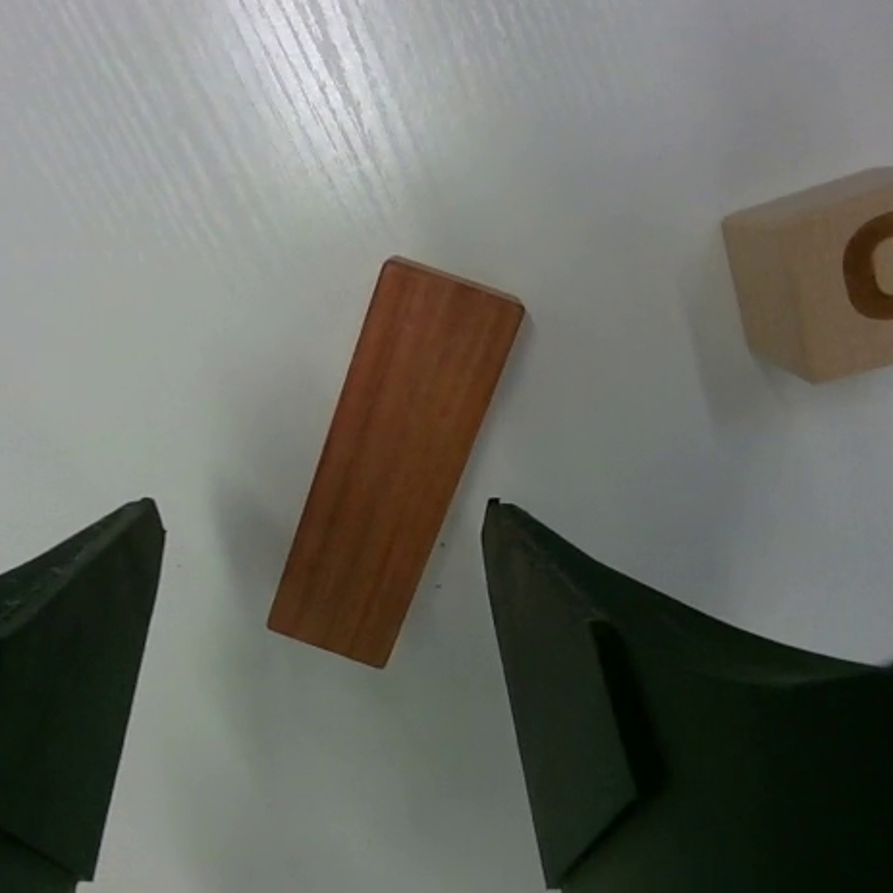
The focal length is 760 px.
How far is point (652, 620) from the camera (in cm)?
8.7
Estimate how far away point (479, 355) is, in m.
0.15
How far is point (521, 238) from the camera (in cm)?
15.5
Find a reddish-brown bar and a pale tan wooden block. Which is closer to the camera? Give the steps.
Reddish-brown bar: pixel (438, 332), depth ≈ 15.1 cm
Pale tan wooden block: pixel (845, 267), depth ≈ 12.4 cm
Depths: 12.4 < 15.1
Closer to the camera: pale tan wooden block
